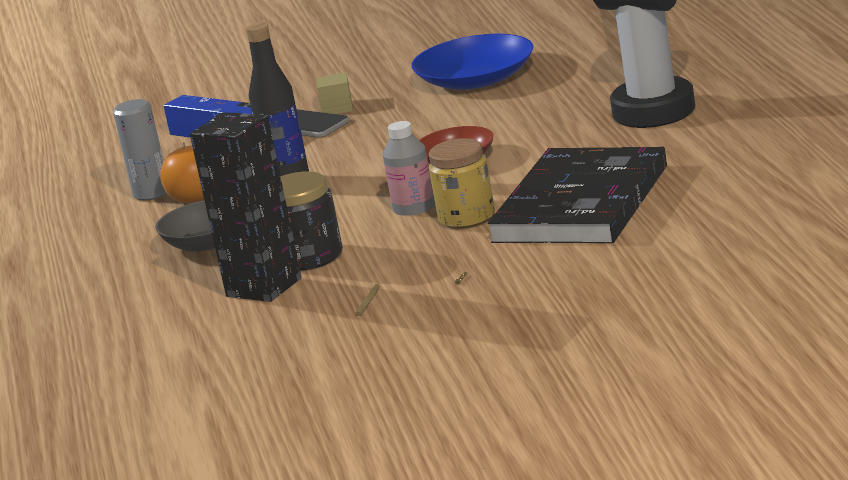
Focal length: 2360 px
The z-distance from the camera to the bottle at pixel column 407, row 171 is 3.06 m.
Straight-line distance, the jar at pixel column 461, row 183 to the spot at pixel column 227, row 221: 0.31 m.
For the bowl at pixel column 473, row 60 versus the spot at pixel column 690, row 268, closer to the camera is the spot at pixel column 690, row 268.
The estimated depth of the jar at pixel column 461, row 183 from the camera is 2.98 m.
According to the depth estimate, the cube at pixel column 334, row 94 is 3.47 m from the camera.
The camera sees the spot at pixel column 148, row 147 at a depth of 3.26 m.
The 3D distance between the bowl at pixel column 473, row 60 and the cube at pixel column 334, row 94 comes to 0.24 m.
